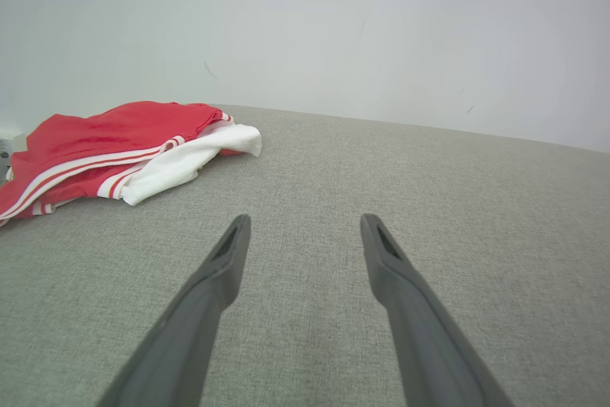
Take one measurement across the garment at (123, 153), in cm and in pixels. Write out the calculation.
Physical span ≈ 20.2 cm
Edges: (13, 175), (255, 128)
Span in the image = sqrt((255 - 13)^2 + (175 - 128)^2) = 247 px
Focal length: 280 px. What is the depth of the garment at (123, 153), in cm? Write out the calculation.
Distance = focal length * physical span / span in the image = 280 * 20.2 / 247 = 22.9 cm
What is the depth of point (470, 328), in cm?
16.3
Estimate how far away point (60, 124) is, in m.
0.23
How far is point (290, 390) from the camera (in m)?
0.14
